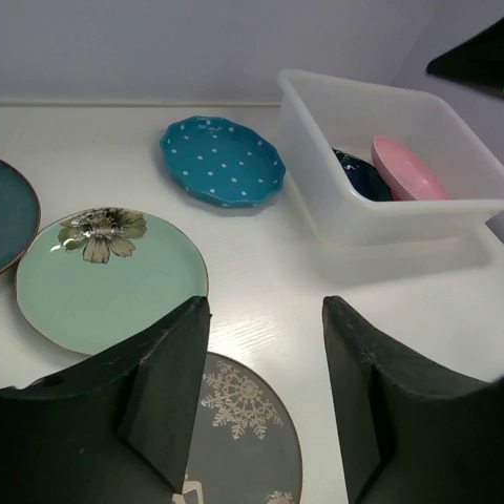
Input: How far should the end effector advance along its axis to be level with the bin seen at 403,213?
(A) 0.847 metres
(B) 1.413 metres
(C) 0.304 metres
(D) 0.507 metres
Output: (C)
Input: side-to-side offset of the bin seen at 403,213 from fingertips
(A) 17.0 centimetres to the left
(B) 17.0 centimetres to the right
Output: (B)
